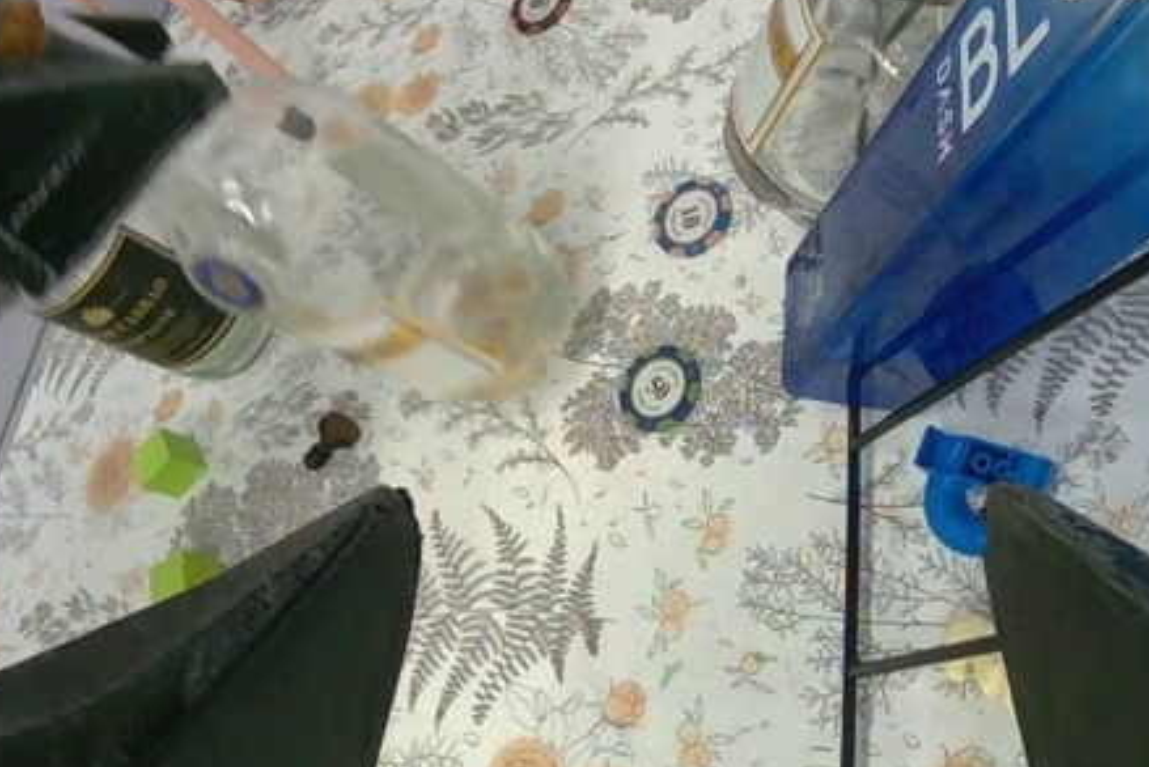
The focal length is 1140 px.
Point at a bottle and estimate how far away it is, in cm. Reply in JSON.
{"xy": [344, 239], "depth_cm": 41.6}
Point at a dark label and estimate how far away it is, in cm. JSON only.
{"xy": [134, 307], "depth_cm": 57.5}
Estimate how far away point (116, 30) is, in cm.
36.2
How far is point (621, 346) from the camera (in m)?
0.52
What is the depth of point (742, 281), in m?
0.50
